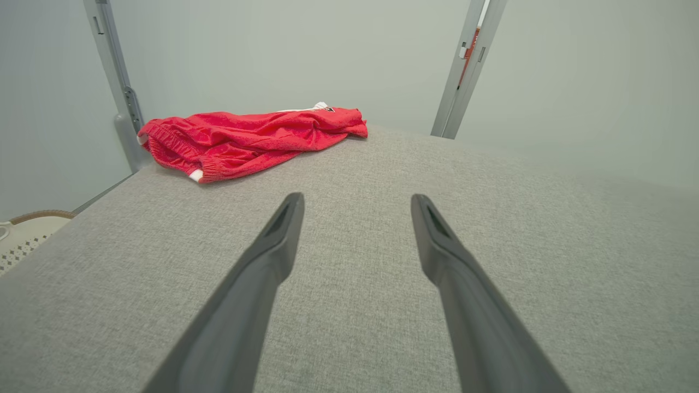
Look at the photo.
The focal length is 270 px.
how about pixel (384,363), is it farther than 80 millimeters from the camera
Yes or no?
Yes.

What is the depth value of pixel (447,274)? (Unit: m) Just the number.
0.072

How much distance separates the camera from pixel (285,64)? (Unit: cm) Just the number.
75.0

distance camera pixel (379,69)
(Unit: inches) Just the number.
28.1

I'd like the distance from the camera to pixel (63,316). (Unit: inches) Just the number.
6.6

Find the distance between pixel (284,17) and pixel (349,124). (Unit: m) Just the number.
0.486

